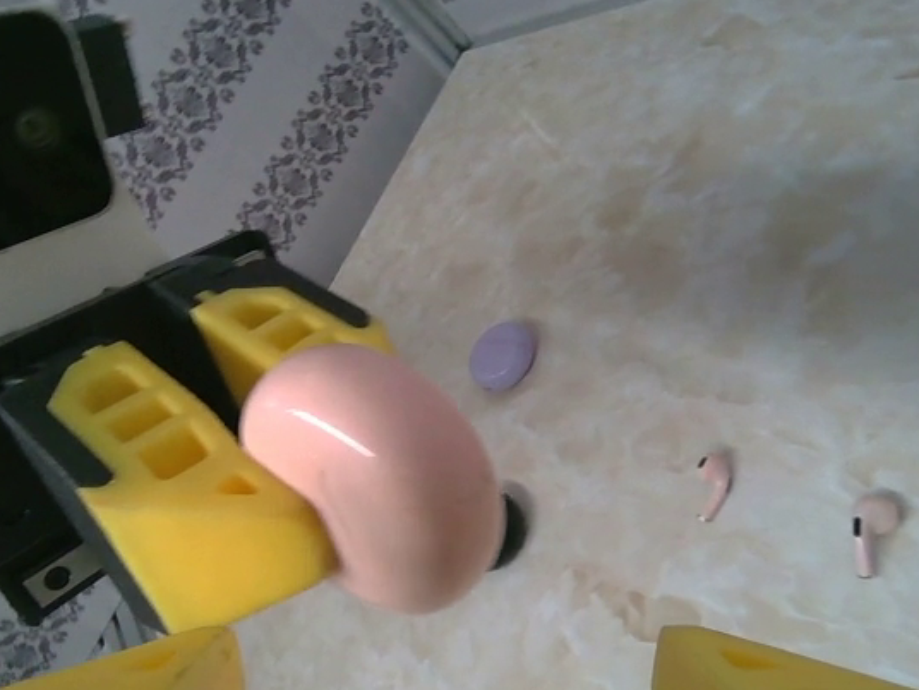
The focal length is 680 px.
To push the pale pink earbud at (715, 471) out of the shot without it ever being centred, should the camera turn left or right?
left

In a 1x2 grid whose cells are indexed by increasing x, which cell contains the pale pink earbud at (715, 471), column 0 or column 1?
column 1

